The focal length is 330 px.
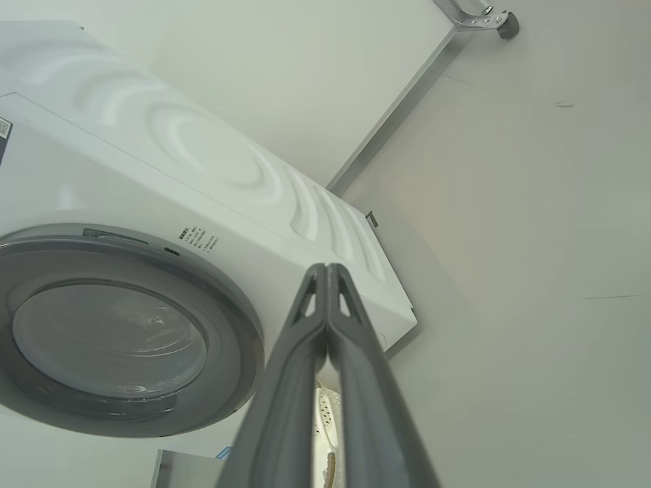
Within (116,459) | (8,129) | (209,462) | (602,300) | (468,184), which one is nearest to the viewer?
(8,129)

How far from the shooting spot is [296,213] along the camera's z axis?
2.203 ft

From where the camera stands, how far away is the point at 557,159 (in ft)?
2.014

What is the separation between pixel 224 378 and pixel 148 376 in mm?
186

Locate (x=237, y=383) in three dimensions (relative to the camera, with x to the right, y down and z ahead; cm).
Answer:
(-15.7, 24.8, 57.0)

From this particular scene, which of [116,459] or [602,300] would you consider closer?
[602,300]

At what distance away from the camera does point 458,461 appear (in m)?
0.478

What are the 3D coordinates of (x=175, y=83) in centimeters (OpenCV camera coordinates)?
(-40.3, -43.1, 90.9)

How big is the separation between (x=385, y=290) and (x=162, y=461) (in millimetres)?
1319

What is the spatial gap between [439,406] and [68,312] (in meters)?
0.641

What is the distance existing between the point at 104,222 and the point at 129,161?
8.6cm

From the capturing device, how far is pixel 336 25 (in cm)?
92.4

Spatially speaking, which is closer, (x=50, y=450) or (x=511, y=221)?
(x=511, y=221)

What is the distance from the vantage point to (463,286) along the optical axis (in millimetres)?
633

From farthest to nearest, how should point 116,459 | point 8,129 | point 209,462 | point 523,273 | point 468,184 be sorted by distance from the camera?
point 116,459 > point 209,462 > point 468,184 > point 523,273 > point 8,129

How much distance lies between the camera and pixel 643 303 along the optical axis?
408 mm

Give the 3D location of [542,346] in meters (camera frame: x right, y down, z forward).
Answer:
(0.312, 0.147, 0.475)

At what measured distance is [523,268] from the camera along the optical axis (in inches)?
22.01

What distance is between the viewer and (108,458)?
115.7 centimetres

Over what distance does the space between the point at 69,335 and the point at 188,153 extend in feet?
1.263

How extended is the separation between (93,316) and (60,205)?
0.245m

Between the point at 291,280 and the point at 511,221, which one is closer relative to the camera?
the point at 291,280

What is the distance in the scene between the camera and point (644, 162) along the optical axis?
492 mm
